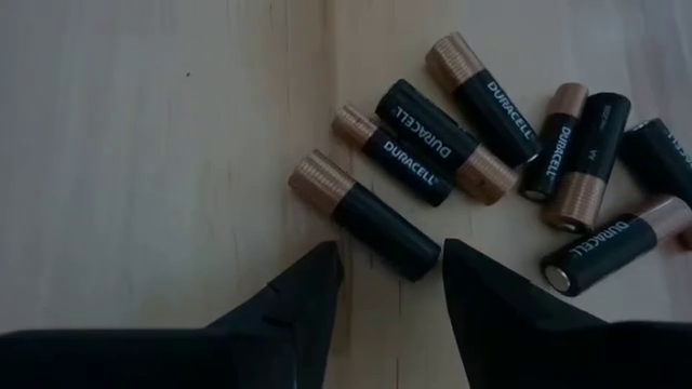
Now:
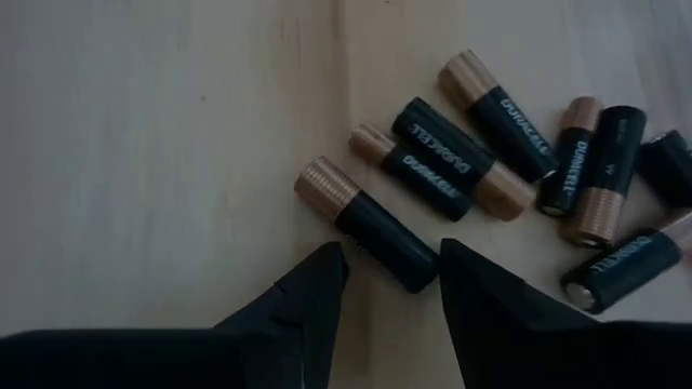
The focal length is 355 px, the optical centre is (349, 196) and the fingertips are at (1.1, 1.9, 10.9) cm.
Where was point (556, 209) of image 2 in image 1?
[538, 193]
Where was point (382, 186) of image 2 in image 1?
[365, 171]
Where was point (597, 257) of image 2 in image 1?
[577, 241]
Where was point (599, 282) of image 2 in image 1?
[576, 266]
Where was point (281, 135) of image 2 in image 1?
[265, 119]
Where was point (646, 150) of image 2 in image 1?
[628, 137]
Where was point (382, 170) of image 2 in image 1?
[363, 153]
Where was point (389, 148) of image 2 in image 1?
[372, 131]
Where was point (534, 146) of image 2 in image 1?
[519, 130]
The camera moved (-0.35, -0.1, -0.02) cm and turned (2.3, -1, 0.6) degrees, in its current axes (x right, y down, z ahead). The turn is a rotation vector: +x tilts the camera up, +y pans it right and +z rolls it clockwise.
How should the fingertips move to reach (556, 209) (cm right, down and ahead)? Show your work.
Same point in image 1: (538, 193)
Lens distortion: small
Corrected for the turn = (538, 193) rotated by (-2.3, 1, -0.6) degrees = (546, 205)
Parallax in x = 546 − 556 = -10 px
Pixels from centre = 546 − 349 = 197 px
Depth = (focal length × move right − pixels from centre × move ahead) ÷ parallax = (355 × (-0.35) − 197 × (-0.02)) ÷ (-10) = (-124.25 − (-3.94)) ÷ (-10) = -120.31 ÷ (-10) = 12.0 cm
Right of the camera = (x − centre x) × depth ÷ focal length = (556 − 349) × 12.0 ÷ 355 = 7.0 cm
Down from the camera = (y − centre y) × depth ÷ focal length = (209 − 196) × 12.0 ÷ 355 = 0.4 cm
From the fingertips = (right, down, depth) − fingertips = (7.0, 0.4, 12.0) − (1.1, 1.9, 10.9) = (5.9, -1.5, 1.1) cm
If I closed now, would that point be between the fingertips? no
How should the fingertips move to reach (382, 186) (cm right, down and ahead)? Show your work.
Same point in image 1: (365, 171)
Lens distortion: small
Corrected for the turn = (365, 171) rotated by (-2.3, 1, -0.6) degrees = (371, 185)
Parallax in x = 371 − 382 = -11 px
Pixels from centre = 371 − 349 = 22 px
Depth = (focal length × move right − pixels from centre × move ahead) ÷ parallax = (355 × (-0.35) − 22 × (-0.02)) ÷ (-11) = (-124.25 − (-0.44)) ÷ (-11) = -123.81 ÷ (-11) = 11.3 cm
Right of the camera = (x − centre x) × depth ÷ focal length = (382 − 349) × 11.3 ÷ 355 = 1.1 cm
Down from the camera = (y − centre y) × depth ÷ focal length = (186 − 196) × 11.3 ÷ 355 = -0.3 cm
From the fingertips = (right, down, depth) − fingertips = (1.1, -0.3, 11.3) − (1.1, 1.9, 10.9) = (0.0, -2.2, 0.4) cm
If I closed now, would that point be between the fingertips? no
